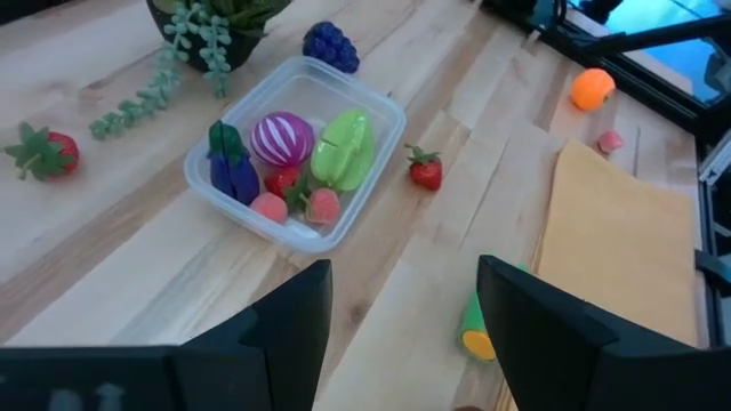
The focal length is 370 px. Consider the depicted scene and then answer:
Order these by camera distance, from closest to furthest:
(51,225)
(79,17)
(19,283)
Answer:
(19,283) → (51,225) → (79,17)

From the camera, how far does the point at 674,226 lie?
0.430 m

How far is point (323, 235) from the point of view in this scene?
12.10 inches

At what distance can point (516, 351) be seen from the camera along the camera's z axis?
8.3cm

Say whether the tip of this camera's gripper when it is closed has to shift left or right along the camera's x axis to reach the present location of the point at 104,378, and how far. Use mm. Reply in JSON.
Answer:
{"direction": "left", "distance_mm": 36}

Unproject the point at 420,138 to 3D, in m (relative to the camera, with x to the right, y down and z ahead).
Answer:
(0.057, -0.077, 0.406)

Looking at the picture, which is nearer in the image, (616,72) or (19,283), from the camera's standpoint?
(19,283)

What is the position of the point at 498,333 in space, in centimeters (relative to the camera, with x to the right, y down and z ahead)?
(3.2, 3.1, 9.2)

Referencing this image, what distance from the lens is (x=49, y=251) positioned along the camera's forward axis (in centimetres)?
24.5

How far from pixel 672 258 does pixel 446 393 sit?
1.042ft

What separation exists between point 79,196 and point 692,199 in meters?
0.643

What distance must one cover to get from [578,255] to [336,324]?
25.6cm

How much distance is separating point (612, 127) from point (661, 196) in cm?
13.9

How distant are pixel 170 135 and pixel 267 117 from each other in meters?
0.095

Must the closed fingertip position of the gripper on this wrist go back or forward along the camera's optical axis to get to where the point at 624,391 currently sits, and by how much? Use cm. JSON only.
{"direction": "back", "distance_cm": 5.7}

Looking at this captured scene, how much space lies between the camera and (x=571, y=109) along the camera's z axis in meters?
0.530

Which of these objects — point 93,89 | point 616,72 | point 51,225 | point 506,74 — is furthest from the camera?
point 616,72

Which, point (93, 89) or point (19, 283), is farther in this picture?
point (93, 89)

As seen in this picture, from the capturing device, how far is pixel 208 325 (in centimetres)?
25.1

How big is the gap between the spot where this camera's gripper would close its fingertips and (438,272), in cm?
22.5

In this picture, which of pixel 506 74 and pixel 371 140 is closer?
pixel 371 140

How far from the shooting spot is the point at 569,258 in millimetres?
363

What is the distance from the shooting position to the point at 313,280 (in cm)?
8.9

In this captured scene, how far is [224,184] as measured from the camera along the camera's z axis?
10.23 inches

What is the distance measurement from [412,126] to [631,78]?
1.463 feet

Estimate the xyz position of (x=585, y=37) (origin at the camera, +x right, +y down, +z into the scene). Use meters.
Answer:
(0.357, -0.285, 0.606)

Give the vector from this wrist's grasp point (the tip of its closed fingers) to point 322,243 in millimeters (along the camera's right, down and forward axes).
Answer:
(-41, 4, 138)
